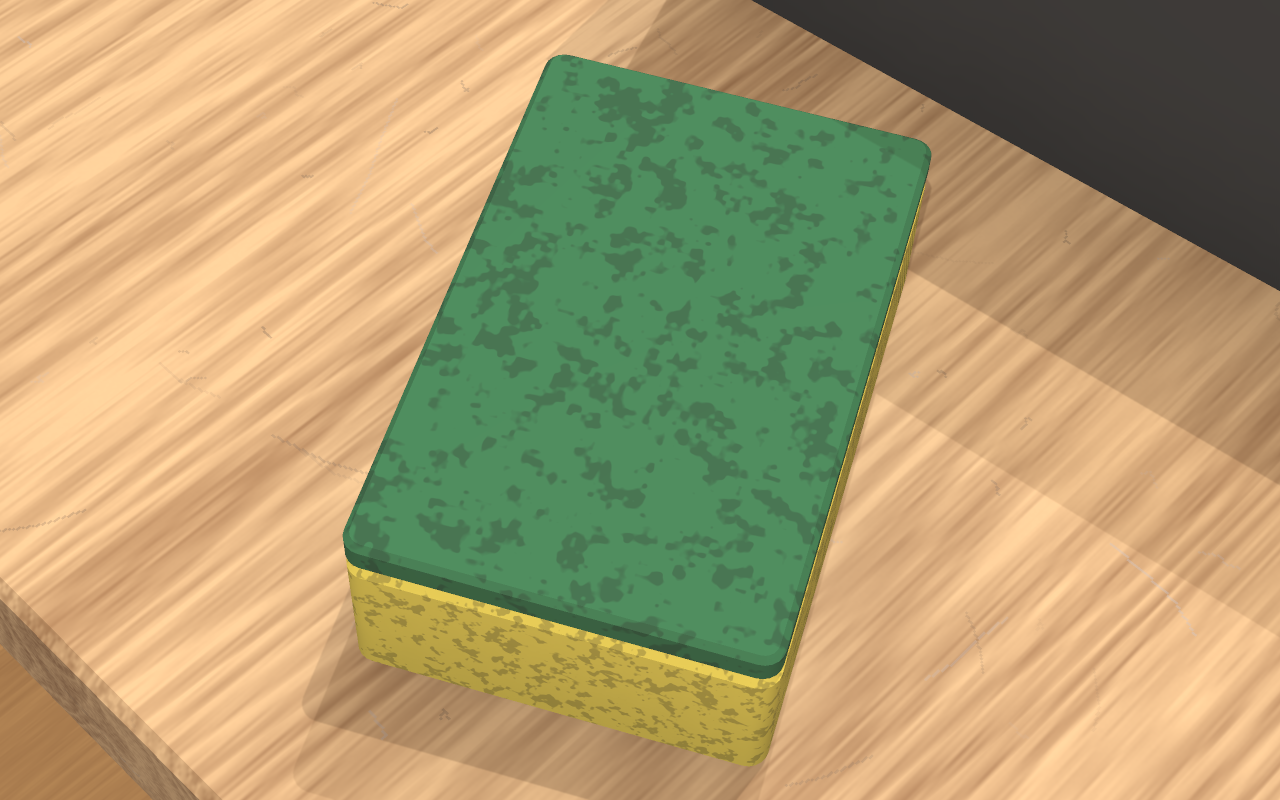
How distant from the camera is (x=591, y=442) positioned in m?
0.332

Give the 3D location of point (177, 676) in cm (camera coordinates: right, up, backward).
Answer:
(-7.1, -4.2, -34.8)

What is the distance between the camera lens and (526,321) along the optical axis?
0.344 m

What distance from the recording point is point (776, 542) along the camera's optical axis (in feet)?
1.063

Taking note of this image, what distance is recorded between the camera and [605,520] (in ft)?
1.066

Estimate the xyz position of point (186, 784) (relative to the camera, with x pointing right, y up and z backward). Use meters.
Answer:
(-0.068, -0.057, -0.340)

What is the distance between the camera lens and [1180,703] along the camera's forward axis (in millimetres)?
351

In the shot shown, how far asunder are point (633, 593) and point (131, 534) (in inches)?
3.58

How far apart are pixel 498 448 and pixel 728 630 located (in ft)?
0.145

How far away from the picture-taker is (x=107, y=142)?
407 millimetres

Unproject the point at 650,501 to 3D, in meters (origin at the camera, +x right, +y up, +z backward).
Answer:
(0.002, -0.015, -0.327)

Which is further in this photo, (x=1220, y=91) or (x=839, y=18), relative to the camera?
(x=839, y=18)

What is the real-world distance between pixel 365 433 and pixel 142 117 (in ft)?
0.265

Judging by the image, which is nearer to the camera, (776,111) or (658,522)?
(658,522)

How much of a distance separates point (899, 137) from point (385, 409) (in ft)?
0.312

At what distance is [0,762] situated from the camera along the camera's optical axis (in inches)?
47.92

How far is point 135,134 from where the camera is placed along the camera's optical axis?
1.341ft

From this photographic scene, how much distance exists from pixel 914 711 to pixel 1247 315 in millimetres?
99

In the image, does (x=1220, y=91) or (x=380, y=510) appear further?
(x=1220, y=91)

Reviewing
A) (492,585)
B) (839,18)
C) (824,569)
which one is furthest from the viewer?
(839,18)

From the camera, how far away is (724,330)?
0.345m

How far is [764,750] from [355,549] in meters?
0.068

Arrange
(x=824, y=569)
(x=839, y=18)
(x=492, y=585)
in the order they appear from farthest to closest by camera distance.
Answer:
(x=839, y=18), (x=824, y=569), (x=492, y=585)
